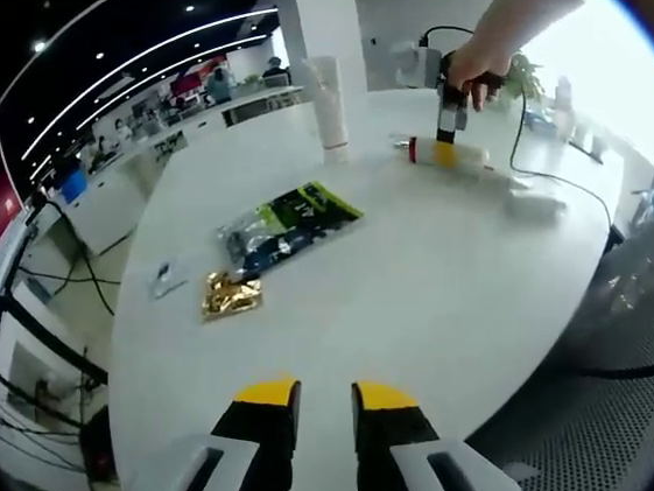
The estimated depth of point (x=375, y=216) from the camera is 27 cm.
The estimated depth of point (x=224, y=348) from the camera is 18 cm.
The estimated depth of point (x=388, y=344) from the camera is 16 cm.
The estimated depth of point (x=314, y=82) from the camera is 30 cm.
